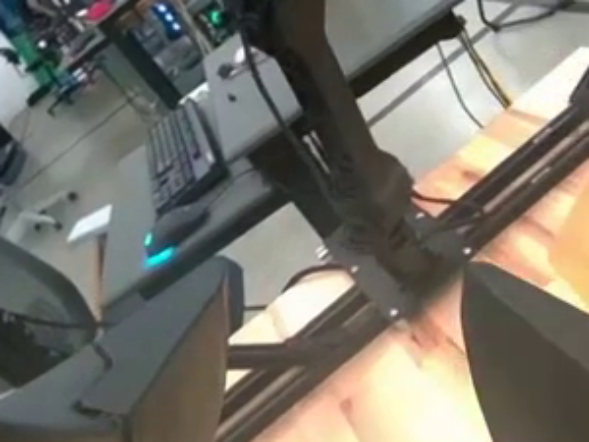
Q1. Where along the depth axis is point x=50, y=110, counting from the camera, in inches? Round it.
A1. 218 in

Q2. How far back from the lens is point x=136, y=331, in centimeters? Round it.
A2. 8 cm

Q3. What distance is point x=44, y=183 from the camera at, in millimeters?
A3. 4980 mm

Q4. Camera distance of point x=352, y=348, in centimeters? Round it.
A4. 74 cm

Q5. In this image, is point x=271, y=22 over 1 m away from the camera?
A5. No

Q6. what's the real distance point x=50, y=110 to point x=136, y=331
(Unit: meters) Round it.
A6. 5.96 m

